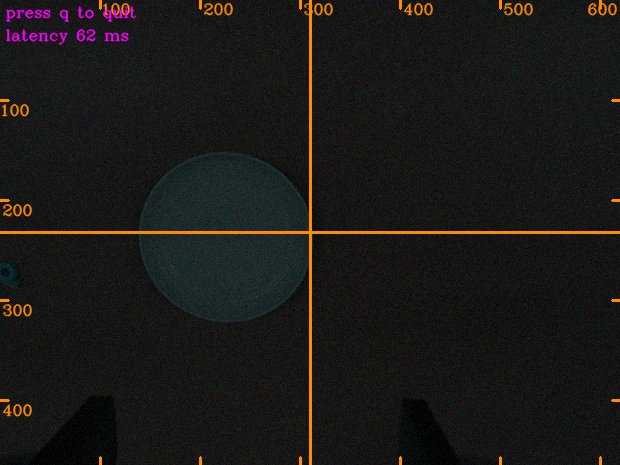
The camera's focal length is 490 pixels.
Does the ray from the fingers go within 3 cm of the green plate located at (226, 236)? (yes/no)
No.
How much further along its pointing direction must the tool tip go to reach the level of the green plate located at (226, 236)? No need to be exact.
Approximately 42 cm.
